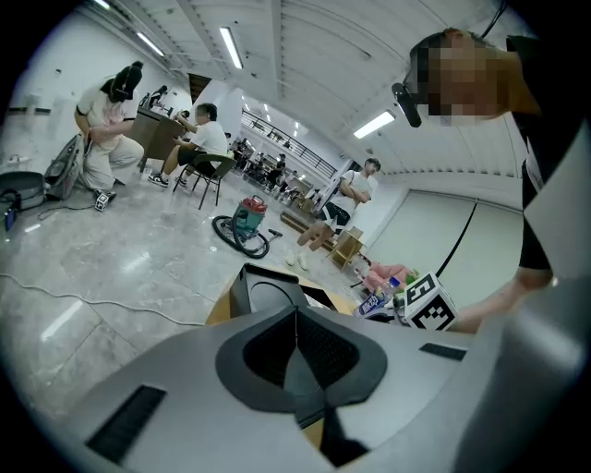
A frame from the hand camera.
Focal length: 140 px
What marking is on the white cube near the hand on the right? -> It has black-and-white square patterns like printed tracking markers.
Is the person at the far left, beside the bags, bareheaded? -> No, they're wearing a cap.
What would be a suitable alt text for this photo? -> A fisheye view from a gripper shows several people in a bright indoor space with a shiny tiled floor.
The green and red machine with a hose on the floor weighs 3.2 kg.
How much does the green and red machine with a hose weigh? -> 3.2 kg
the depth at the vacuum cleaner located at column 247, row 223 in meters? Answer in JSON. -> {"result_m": 1.44}
